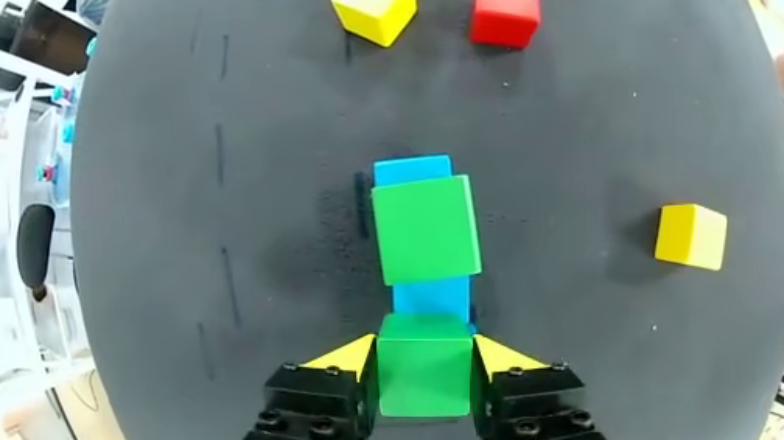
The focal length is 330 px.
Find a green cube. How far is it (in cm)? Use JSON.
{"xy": [427, 220], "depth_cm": 9.7}
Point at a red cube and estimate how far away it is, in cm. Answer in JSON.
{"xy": [506, 5], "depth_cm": 12.6}
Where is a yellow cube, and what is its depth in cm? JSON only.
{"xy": [693, 230], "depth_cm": 12.1}
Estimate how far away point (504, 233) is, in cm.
15.5
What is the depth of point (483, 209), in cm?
15.5
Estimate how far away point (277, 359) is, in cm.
15.9
